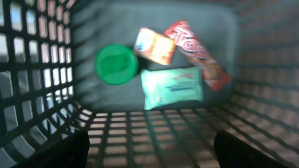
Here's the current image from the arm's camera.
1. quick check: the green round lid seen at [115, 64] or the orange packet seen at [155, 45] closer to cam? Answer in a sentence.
The green round lid is closest.
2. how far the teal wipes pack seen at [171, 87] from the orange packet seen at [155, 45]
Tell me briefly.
Close to 0.091 m.
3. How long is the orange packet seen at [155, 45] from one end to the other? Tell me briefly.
Estimated 0.078 m.
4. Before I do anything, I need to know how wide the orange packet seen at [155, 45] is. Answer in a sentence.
It measures about 0.055 m.
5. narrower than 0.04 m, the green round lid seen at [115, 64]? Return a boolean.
False
